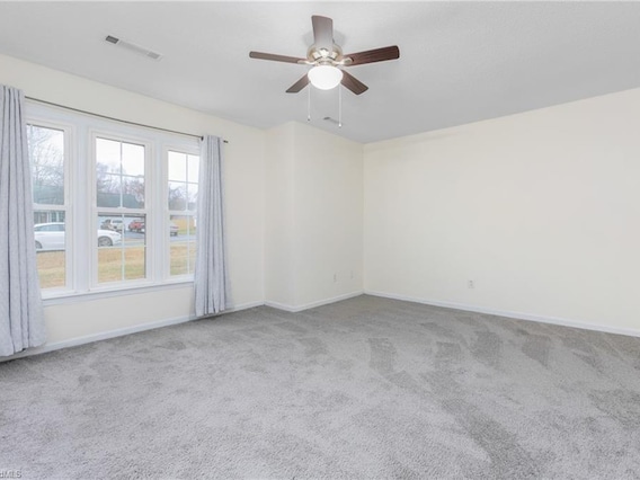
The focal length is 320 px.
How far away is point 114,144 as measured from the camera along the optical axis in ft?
12.3

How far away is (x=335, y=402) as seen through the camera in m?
2.27

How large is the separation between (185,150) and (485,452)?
4.39 m

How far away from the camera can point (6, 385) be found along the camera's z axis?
2609 mm

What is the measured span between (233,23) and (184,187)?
2417 millimetres

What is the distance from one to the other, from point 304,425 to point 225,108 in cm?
379

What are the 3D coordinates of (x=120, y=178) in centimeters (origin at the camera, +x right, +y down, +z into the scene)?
(-228, -70, 381)

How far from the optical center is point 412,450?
1.77 m

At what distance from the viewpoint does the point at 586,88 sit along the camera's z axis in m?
3.40

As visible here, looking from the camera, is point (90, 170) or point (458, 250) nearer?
point (90, 170)

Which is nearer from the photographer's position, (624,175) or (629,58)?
(629,58)

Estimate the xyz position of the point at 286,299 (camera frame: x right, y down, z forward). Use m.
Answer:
(-0.49, 0.89, 4.87)

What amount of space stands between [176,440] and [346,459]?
991 millimetres

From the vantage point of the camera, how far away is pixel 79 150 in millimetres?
3480

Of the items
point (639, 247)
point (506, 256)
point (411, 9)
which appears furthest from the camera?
point (506, 256)

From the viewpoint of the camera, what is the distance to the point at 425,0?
7.09 feet

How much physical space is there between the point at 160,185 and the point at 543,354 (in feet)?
15.1

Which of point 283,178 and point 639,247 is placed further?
point 283,178

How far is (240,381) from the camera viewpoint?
262cm

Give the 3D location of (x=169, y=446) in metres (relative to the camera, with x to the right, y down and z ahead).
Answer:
(-0.84, 1.16, 1.86)

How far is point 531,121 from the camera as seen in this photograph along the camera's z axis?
411 cm

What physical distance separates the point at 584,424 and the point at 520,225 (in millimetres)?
2876

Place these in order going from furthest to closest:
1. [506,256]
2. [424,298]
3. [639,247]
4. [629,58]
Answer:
[424,298] → [506,256] → [639,247] → [629,58]
